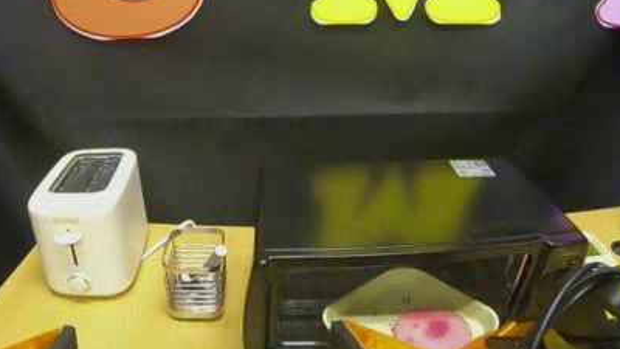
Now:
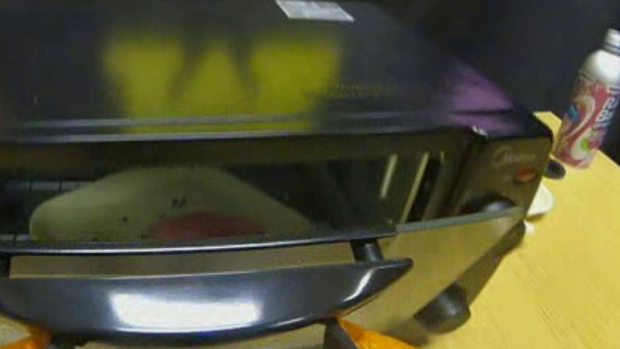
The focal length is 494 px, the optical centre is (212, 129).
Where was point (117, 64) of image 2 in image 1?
[388, 213]
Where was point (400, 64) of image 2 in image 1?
[517, 204]
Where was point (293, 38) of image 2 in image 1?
[467, 192]
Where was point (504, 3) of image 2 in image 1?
[604, 119]
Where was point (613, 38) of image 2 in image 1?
out of view
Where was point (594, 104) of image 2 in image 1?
out of view
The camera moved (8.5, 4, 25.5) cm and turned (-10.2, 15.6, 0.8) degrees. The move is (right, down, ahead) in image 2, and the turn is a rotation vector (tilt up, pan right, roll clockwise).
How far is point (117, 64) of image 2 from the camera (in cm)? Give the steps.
Match in image 1: (388, 213)
Lens distortion: too large to triangulate
Depth ~ 22.4 cm
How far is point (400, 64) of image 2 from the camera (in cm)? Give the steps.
Match in image 1: (517, 204)
Lens distortion: too large to triangulate
Depth ~ 24.0 cm
